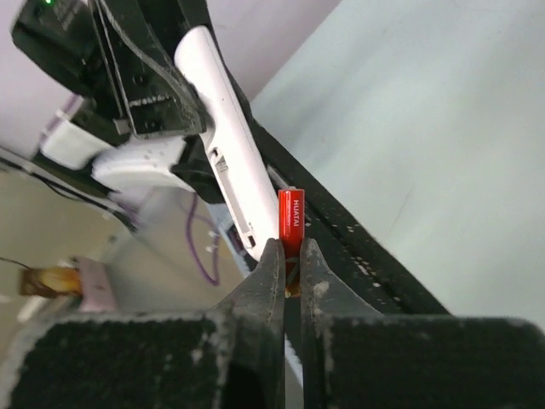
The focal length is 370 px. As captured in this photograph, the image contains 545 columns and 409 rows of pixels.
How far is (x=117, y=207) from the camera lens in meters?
0.780

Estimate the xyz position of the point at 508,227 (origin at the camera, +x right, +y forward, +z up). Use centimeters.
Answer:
(21.1, 31.1, -2.1)

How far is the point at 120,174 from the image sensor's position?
20.83 inches

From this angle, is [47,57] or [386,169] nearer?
[47,57]

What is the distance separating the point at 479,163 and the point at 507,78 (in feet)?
0.348

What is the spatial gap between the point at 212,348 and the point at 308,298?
0.057m

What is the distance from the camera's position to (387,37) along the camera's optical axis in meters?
0.537

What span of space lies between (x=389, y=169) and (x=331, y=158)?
95 millimetres

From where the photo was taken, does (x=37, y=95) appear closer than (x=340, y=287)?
No

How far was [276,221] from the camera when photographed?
7.71 inches

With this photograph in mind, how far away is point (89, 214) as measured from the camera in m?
0.780

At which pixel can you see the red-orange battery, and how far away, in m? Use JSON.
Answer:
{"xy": [291, 215], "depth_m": 0.139}

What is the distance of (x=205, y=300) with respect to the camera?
53.3cm

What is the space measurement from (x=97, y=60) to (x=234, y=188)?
200 millimetres

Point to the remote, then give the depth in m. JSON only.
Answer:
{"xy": [226, 149], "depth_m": 0.202}

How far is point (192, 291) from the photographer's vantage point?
56.0 cm

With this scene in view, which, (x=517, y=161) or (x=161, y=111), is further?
(x=517, y=161)

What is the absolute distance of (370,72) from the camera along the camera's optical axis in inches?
20.72

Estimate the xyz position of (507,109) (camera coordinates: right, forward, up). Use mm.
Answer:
(243, 362, 98)
